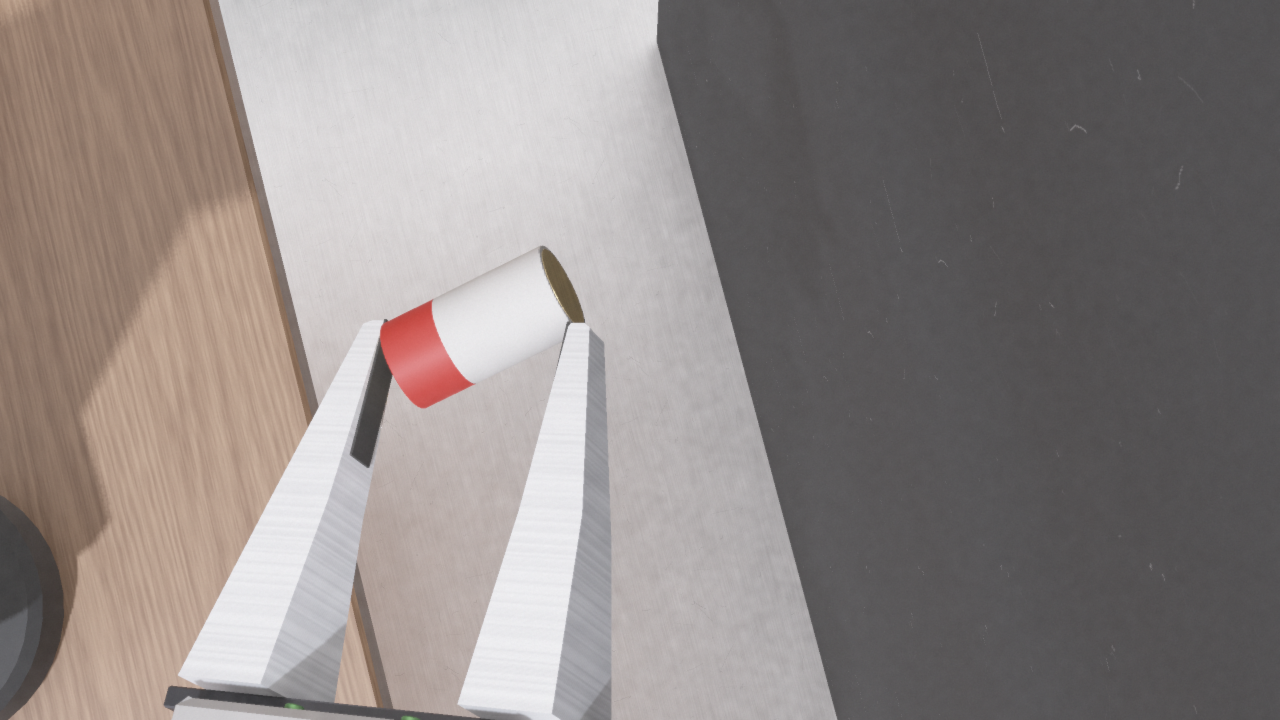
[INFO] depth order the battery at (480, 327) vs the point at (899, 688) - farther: the point at (899, 688)
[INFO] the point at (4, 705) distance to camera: 72.0 centimetres
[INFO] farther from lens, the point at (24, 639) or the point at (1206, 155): the point at (24, 639)
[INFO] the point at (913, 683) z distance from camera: 111.2 centimetres
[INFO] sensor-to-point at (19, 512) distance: 74.8 centimetres
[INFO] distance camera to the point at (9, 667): 71.8 centimetres
